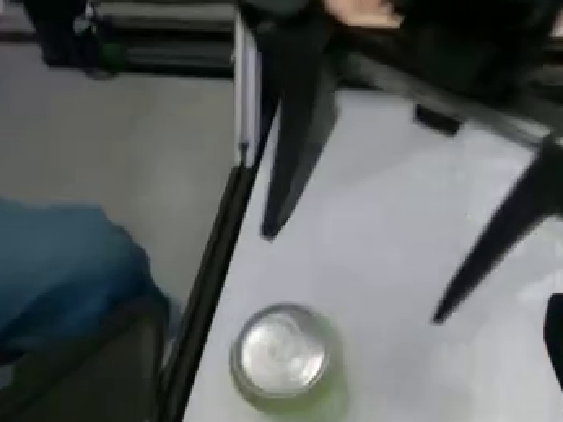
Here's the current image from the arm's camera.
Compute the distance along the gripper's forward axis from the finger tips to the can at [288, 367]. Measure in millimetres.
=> around 152 millimetres
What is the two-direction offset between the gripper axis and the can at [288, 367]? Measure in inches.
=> 0.9 inches to the left, then 4.3 inches down
